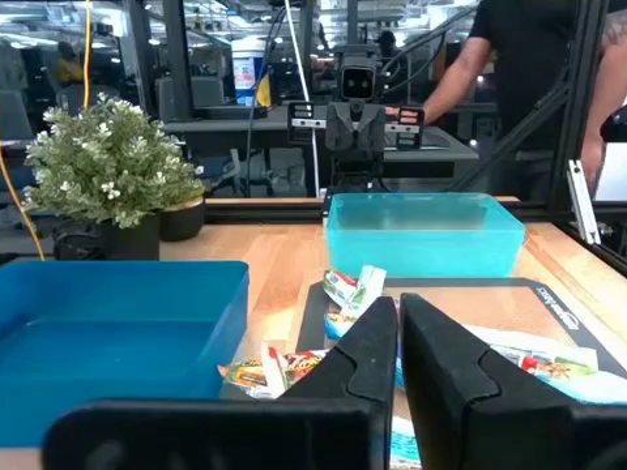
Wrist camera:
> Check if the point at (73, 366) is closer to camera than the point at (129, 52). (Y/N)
Y
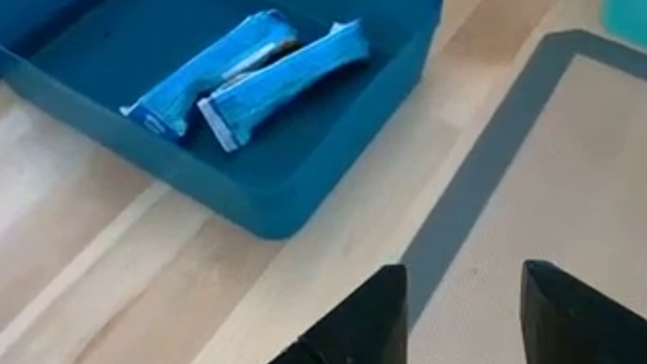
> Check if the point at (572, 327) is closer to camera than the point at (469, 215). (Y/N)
Y
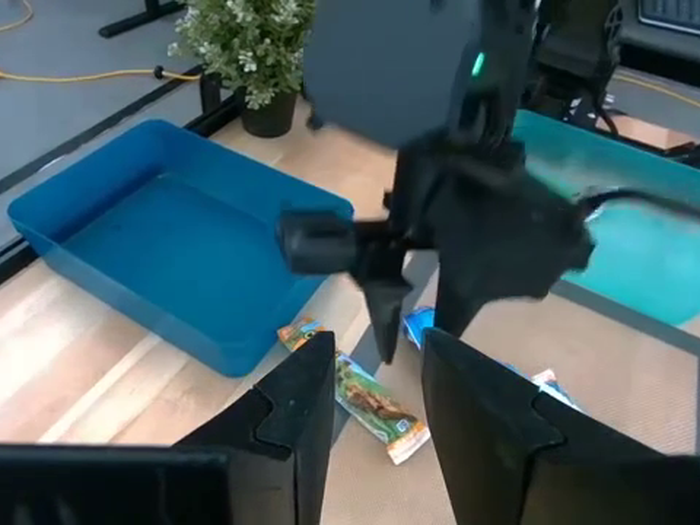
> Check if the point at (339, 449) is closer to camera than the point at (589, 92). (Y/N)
Y
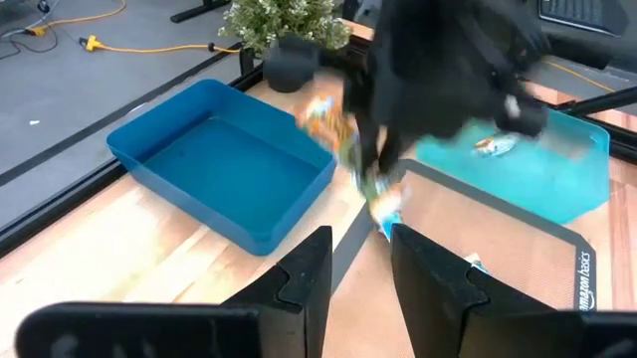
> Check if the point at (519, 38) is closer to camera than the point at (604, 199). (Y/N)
Y
